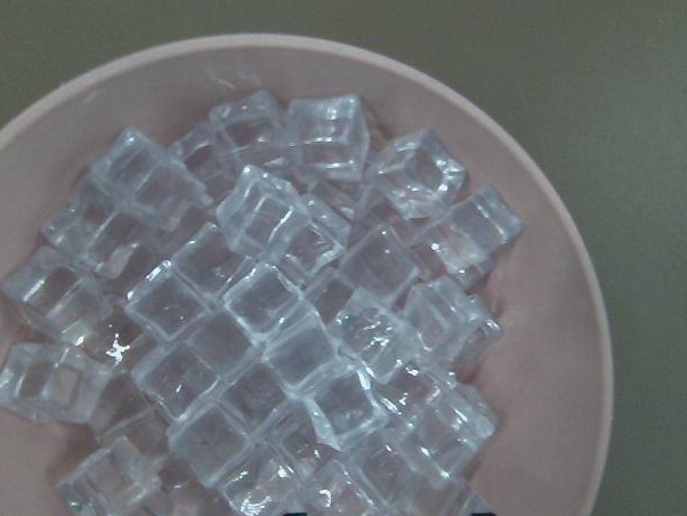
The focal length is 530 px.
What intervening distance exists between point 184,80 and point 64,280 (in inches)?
2.89

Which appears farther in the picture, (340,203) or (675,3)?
(675,3)

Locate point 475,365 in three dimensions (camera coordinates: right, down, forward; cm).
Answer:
(5.3, 4.4, 21.5)

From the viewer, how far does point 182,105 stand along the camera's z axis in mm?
163

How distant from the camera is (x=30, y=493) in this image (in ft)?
0.578

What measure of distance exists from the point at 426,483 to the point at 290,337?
74mm

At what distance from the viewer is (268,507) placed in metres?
0.191

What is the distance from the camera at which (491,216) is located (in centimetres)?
18.2

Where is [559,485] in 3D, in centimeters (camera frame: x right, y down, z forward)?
(7.1, 7.5, 17.3)

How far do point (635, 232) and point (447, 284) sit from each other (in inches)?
5.93

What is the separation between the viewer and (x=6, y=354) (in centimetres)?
17.1

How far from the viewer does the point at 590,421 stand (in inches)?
6.60

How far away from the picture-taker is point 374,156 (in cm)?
18.0

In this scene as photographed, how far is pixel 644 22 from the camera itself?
11.01 inches

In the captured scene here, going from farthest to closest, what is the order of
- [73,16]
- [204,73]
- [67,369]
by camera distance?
[73,16], [67,369], [204,73]

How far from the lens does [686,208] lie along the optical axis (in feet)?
0.940

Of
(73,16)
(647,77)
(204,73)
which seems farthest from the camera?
(647,77)

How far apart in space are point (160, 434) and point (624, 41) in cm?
29.1

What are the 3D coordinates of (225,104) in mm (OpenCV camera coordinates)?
(-38, -49, 171)

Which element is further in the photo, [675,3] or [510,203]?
[675,3]

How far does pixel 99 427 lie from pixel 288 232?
9.4 centimetres

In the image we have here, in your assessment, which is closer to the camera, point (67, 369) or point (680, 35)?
point (67, 369)

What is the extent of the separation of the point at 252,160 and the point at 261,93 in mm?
22
